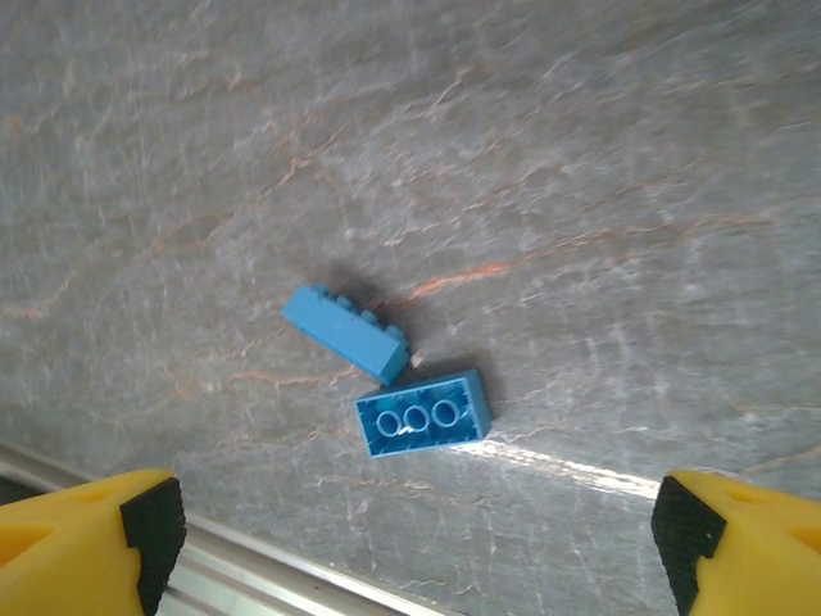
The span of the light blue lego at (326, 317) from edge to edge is 0.8 inches.
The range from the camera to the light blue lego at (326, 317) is 10.0 inches.
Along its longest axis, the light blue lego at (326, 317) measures 2.7 inches.
